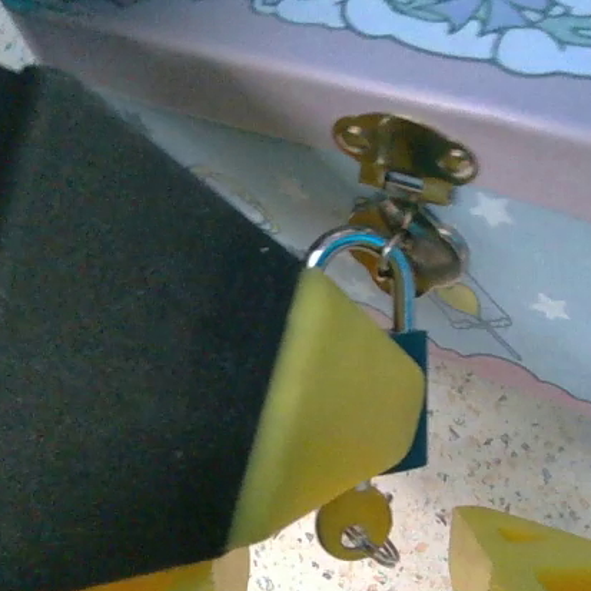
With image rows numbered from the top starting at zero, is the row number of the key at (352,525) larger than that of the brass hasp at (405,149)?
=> yes
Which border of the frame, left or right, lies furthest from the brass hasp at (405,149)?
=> left
